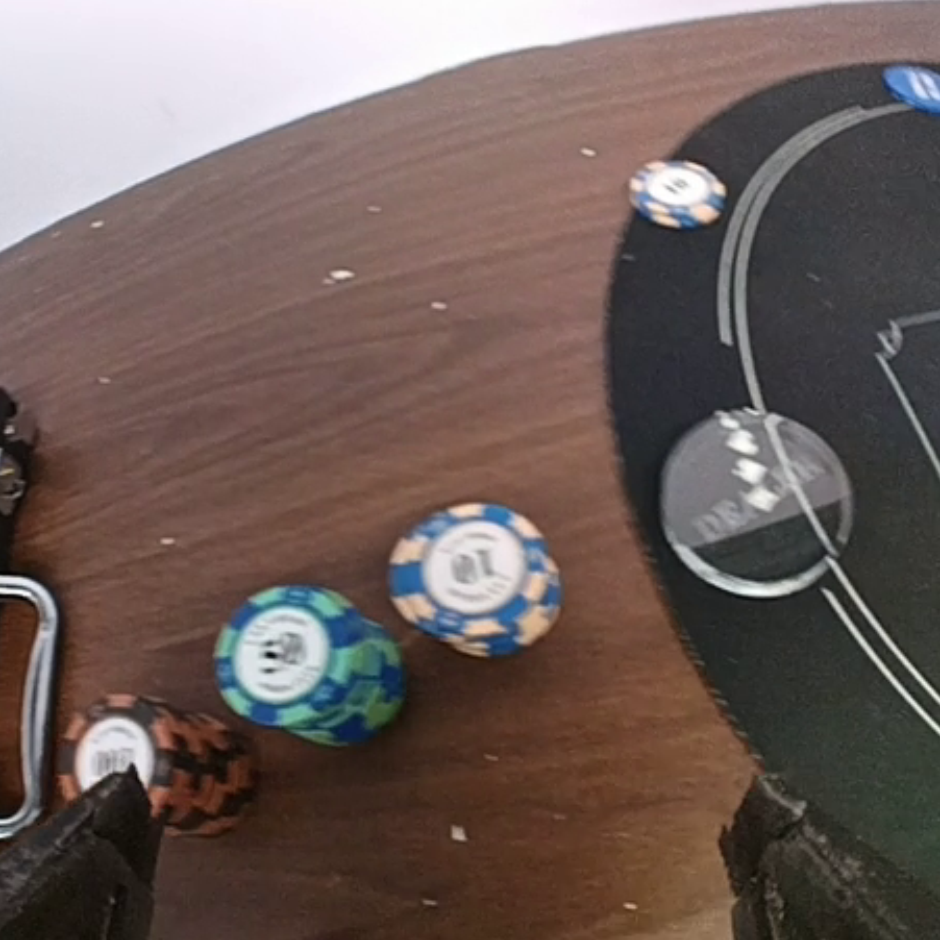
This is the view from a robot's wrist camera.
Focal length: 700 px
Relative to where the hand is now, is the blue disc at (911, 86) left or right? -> right
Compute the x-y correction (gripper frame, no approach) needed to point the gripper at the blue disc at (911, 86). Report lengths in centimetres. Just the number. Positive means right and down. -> 26.8, -16.0
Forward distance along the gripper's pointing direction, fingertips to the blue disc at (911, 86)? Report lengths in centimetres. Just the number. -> 29.9
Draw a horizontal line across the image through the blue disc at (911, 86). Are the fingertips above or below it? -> below
